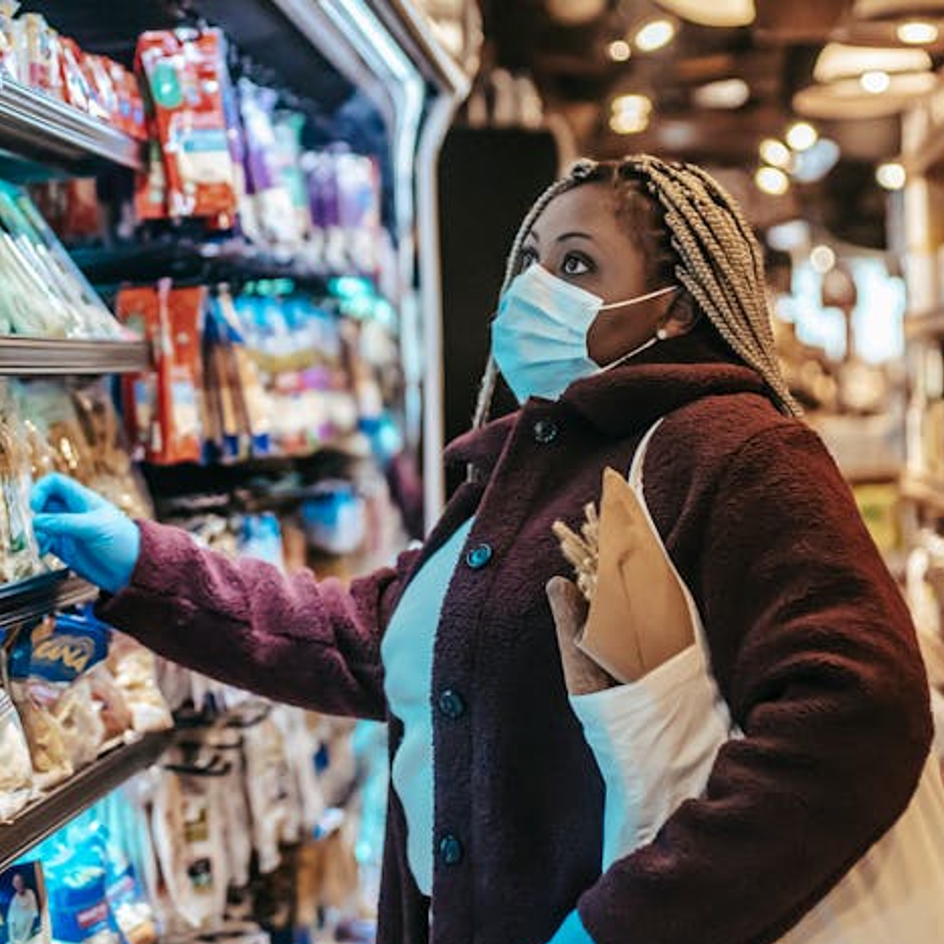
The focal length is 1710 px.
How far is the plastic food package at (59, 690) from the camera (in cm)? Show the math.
Opposite edges: (61, 612), (47, 789)
Physical size ≈ 25.5 cm
Apparent size = √((61 - 47)² + (789 - 612)²) = 178 px
Distance from the camera = focal length · physical size / apparent size = 1710 · 25.5 / 178 = 245.0 cm
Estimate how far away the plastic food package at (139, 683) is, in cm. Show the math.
Opposite edges: (116, 631), (144, 732)
Physical size ≈ 17.2 cm
Apparent size = √((144 - 116)² + (732 - 631)²) = 105 px
Distance from the camera = focal length · physical size / apparent size = 1710 · 17.2 / 105 = 280.1 cm
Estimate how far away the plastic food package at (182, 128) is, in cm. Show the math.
Opposite edges: (186, 29), (185, 220)
Physical size ≈ 33.7 cm
Apparent size = √((186 - 185)² + (220 - 29)²) = 191 px
Distance from the camera = focal length · physical size / apparent size = 1710 · 33.7 / 191 = 301.7 cm
